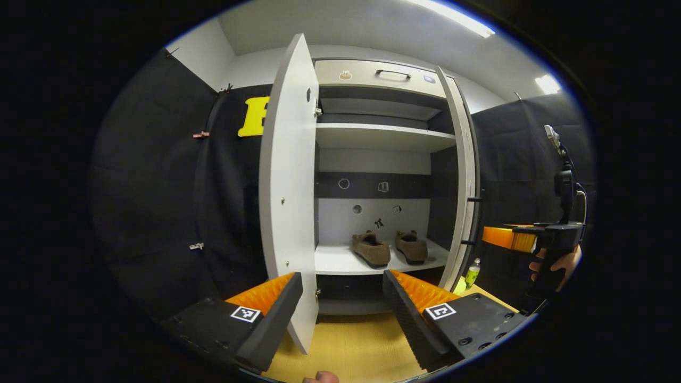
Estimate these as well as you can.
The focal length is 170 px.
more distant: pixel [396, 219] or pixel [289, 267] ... Pixel [396, 219].
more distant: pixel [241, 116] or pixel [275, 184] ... Pixel [241, 116].
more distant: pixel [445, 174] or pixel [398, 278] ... Pixel [445, 174].
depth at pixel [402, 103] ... 19.7in.
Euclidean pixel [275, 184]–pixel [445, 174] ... 24.9in.
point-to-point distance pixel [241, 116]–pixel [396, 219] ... 42.7in.
